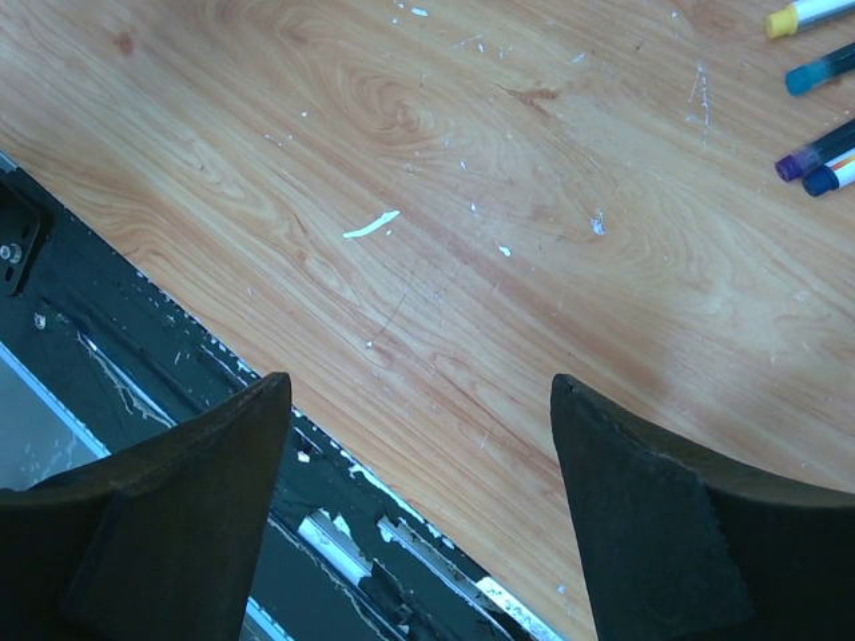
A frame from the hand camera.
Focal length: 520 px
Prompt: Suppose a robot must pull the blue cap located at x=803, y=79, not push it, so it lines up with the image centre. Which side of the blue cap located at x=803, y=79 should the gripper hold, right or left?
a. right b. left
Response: b. left

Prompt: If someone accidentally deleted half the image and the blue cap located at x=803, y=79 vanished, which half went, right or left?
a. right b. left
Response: a. right

